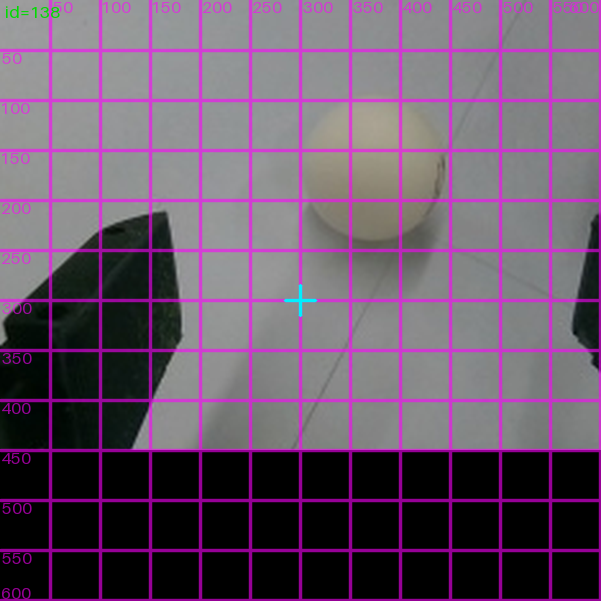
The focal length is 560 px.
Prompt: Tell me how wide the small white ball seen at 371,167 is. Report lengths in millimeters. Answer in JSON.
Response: {"answer_mm": 37}

